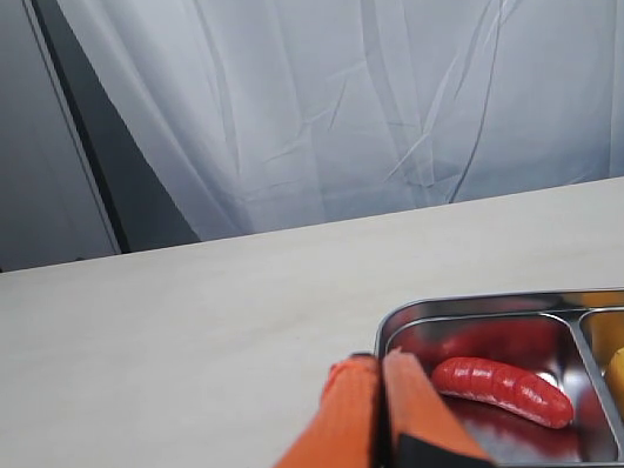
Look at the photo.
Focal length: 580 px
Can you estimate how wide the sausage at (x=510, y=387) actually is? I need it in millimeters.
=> 28 mm
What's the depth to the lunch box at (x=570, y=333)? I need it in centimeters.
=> 38.7 cm
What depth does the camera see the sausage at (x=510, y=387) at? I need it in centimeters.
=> 38.2 cm
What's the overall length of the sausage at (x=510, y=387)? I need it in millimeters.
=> 93 mm
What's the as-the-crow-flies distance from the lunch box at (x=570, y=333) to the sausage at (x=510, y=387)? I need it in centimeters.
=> 5.4 cm
